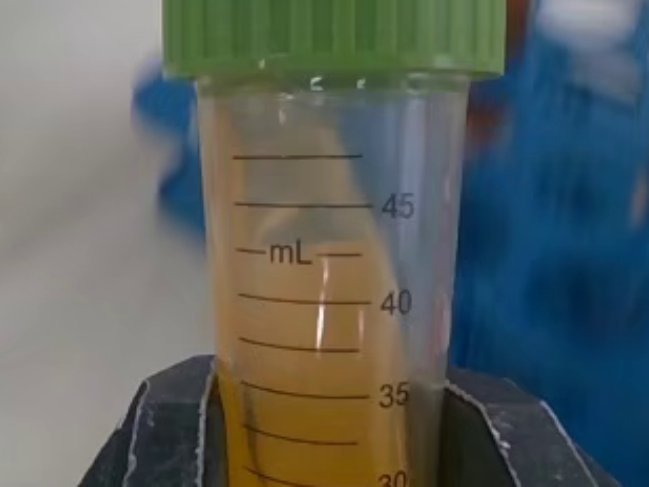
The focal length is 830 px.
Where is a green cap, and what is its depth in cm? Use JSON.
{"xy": [303, 1], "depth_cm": 7.1}
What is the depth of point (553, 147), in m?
0.226
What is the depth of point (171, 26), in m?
0.080
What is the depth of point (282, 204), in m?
0.079
